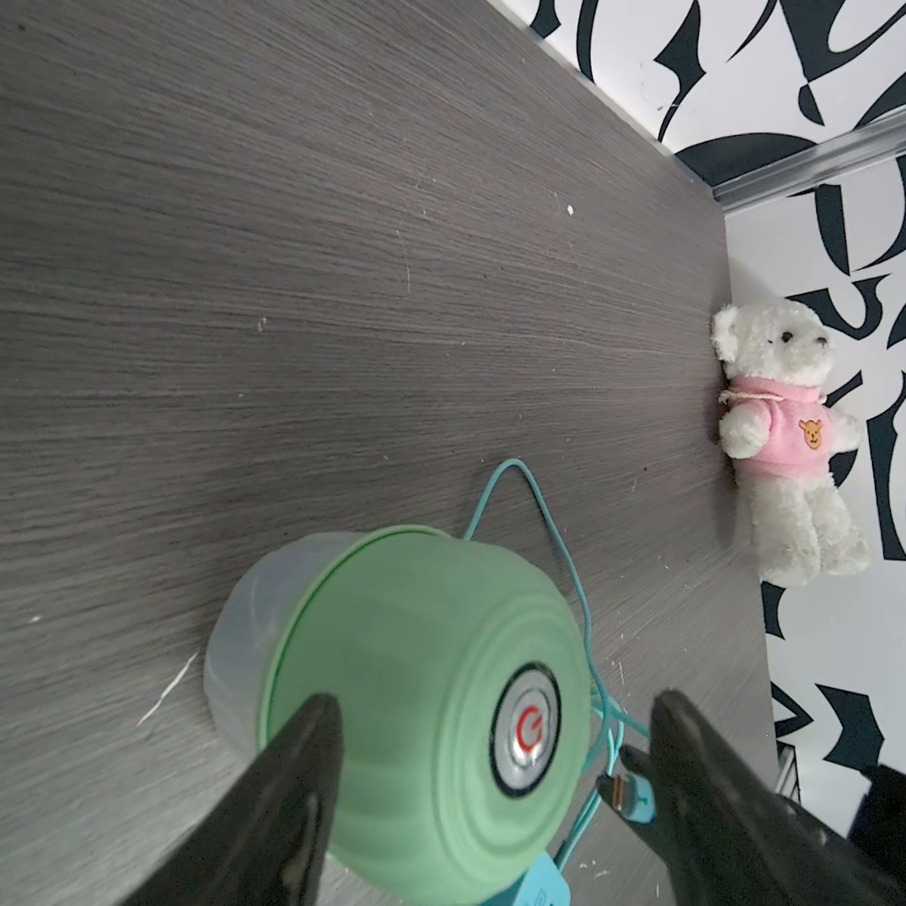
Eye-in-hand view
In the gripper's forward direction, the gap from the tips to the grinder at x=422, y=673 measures 0.016 m.
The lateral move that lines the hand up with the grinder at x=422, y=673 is 0.014 m left.
